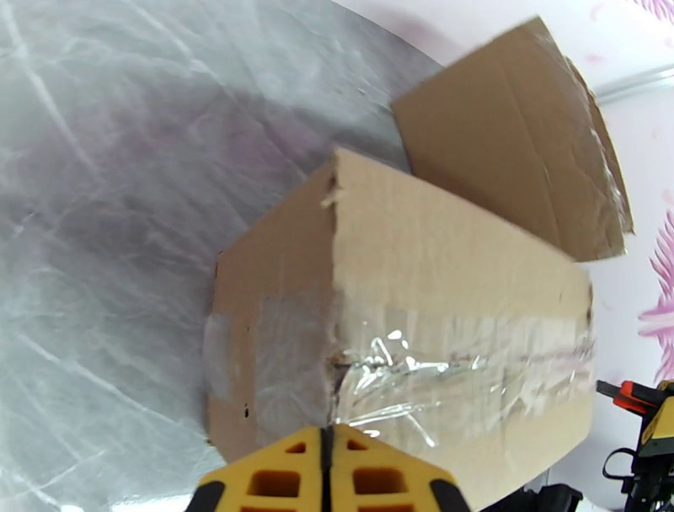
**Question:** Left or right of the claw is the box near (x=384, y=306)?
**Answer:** right

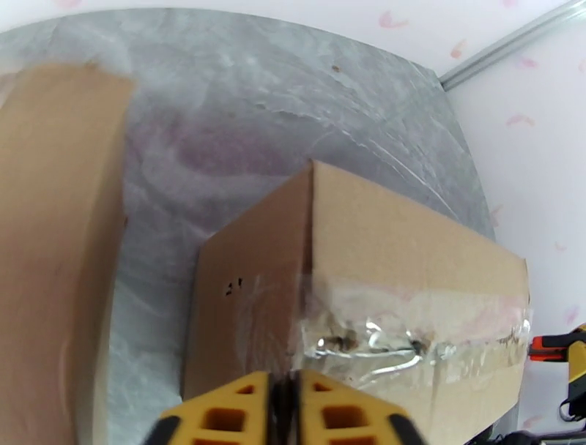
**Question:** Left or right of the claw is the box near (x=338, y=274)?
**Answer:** right

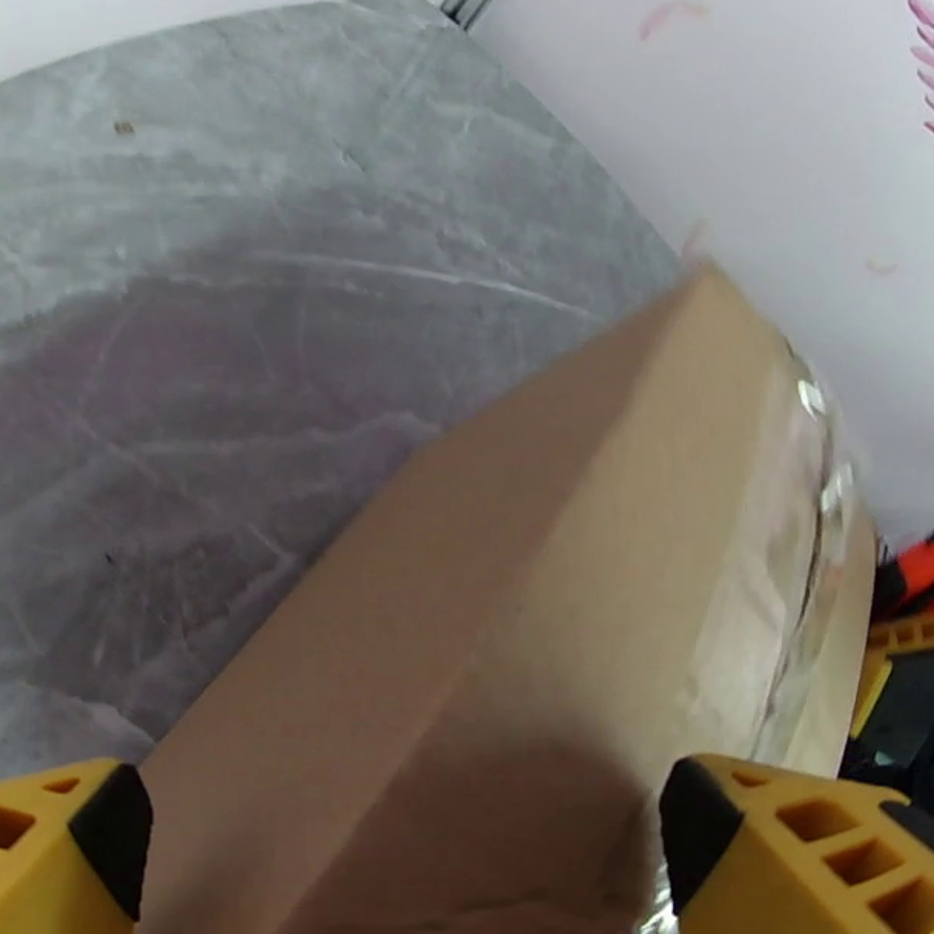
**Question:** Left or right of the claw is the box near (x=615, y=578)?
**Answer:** right

